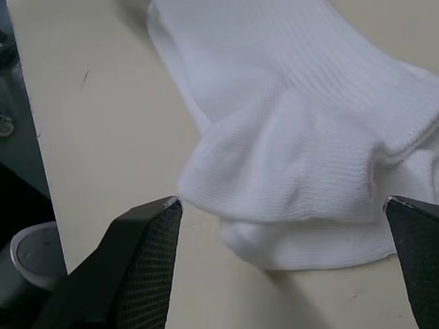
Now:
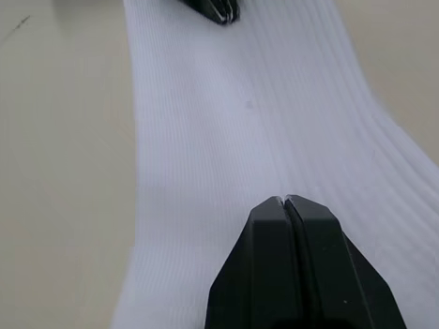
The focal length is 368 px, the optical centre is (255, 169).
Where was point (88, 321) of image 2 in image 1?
[190, 212]
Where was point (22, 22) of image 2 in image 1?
[88, 75]
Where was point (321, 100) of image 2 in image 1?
[292, 36]
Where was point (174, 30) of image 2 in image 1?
[185, 36]
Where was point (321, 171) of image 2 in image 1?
[302, 78]
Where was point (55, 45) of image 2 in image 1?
[114, 79]
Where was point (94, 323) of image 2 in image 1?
[194, 212]
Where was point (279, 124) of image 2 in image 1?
[269, 62]
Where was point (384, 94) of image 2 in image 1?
[334, 15]
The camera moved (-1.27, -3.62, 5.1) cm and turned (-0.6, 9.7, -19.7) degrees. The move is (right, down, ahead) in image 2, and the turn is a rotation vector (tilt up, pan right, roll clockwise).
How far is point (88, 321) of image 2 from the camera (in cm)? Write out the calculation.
Same point in image 1: (190, 212)
Lens distortion: small
Corrected for the turn = (190, 212) rotated by (0.6, -9.7, 19.7) degrees = (114, 174)
Disparity in y = 174 - 321 = -147 px
Pixels from centre = 174 - 169 = 5 px
Depth = (focal length · move down - pixels from centre · move ahead) / disparity = (368 · (-3.62) - 5 · 5.1) / (-147) = (-1332.16 - 25.5) / (-147) = -1357.66 / (-147) = 9.2 cm
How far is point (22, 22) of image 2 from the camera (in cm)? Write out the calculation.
Same point in image 1: (88, 75)
Lens distortion: small
Corrected for the turn = (88, 75) rotated by (0.6, -9.7, 19.7) degrees = (55, -5)
Disparity in x = 55 - 22 = 33 px
Pixels from centre = 55 - 255 = -200 px
Depth = (focal length · move right - pixels from centre · move ahead) / disparity = (368 · (-1.27) - (-200) · 5.1) / 33 = (-467.36 - (-1020)) / 33 = 552.64 / 33 = 16.7 cm
